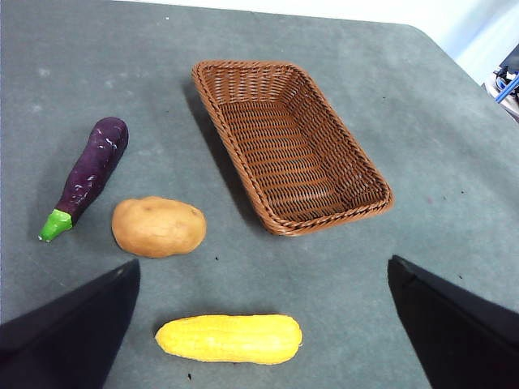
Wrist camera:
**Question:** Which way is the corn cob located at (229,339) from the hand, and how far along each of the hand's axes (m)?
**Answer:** 0.032 to the left; 0.162 down; 0.145 forward

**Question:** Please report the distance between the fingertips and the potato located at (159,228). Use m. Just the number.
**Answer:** 0.244

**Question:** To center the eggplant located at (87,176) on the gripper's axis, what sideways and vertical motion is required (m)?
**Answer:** 0.184 to the left; 0.044 down

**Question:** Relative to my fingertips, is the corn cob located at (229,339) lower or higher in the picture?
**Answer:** lower

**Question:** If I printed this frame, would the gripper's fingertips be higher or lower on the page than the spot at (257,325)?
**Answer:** higher

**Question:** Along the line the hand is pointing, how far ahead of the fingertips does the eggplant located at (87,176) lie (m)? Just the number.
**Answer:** 0.252

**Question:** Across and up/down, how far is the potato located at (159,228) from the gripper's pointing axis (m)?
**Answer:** 0.102 to the left; 0.082 down

